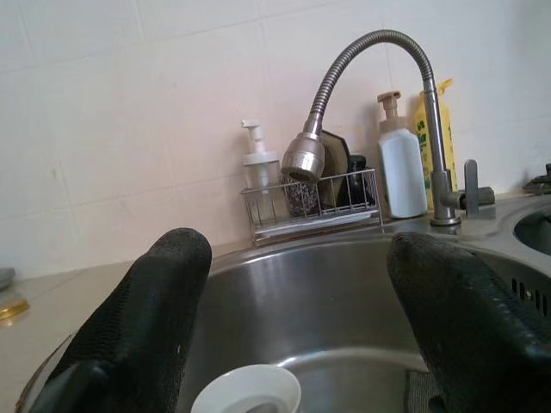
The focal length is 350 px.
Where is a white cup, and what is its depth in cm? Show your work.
Position in the image: (247, 387)
Edges: (203, 388), (300, 388)
Size in the image = 300 - 203 = 97 px
True size: about 11.0 cm
Distance from the camera = focal length * true size / size in the image = 350 * 11.0 / 97 = 39.7 cm
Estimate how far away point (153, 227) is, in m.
0.595
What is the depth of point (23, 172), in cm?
58.6
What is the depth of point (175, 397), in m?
0.075
